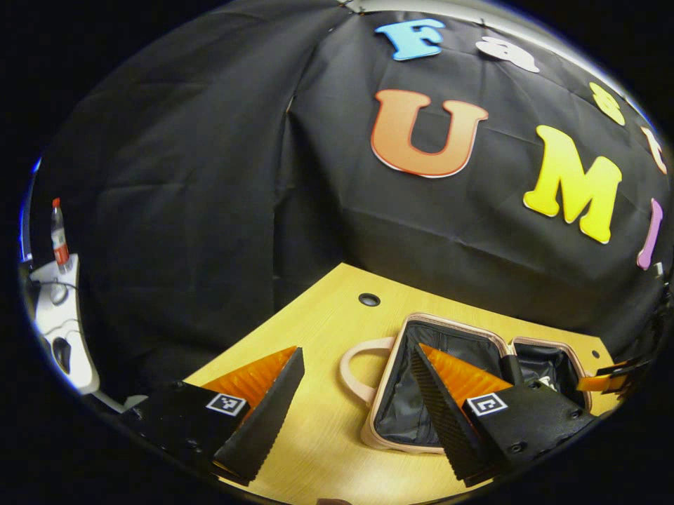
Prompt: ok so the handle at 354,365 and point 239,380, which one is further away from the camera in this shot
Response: The handle at 354,365 sits farther back.

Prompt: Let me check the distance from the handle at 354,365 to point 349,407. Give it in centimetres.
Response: Roughly 8.8 cm.

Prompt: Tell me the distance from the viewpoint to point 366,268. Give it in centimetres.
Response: Close to 64.7 cm.

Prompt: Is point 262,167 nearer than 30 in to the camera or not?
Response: Yes

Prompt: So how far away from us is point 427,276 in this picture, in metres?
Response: I'd estimate 0.573 m.

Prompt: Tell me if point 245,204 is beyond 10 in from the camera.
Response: Yes

